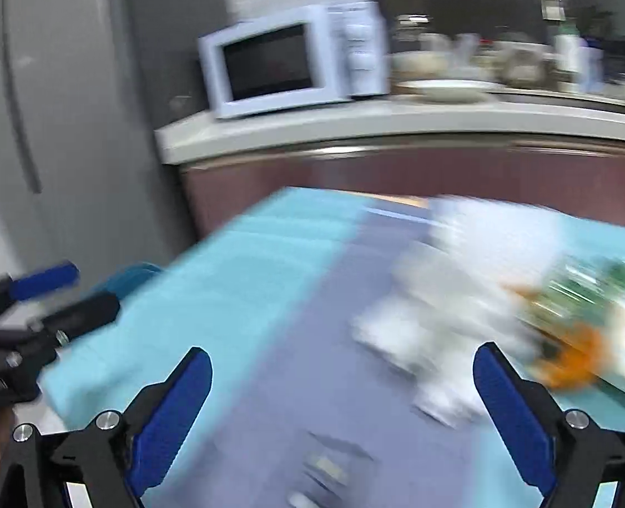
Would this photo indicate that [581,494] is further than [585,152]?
No

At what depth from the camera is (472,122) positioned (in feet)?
1.692

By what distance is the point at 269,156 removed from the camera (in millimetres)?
646

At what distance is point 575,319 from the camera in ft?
0.532

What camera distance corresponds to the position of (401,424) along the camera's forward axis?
0.571 ft

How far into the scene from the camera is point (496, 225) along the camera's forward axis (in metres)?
0.223

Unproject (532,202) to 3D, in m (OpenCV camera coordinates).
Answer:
(0.414, -0.099, 0.542)

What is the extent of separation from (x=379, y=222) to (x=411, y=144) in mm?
264

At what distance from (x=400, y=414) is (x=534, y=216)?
7.24 inches

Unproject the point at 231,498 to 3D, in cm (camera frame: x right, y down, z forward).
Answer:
(-4.9, 13.6, 15.1)

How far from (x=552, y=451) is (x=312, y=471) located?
0.463ft

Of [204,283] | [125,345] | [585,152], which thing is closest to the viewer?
[125,345]

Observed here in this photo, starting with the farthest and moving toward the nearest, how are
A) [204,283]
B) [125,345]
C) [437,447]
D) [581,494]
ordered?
[204,283], [125,345], [437,447], [581,494]

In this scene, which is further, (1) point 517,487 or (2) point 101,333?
(2) point 101,333

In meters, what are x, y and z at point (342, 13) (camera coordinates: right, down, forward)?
(0.055, -0.540, 0.623)

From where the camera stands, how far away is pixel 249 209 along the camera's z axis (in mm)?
725

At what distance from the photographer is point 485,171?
0.543m

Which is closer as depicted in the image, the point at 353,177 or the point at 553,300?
the point at 553,300

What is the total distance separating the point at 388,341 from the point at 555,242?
0.150 metres

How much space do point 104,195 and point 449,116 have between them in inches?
30.58

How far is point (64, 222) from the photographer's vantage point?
77.0cm

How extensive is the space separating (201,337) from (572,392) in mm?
280

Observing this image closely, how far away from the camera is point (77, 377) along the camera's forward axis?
0.808 ft
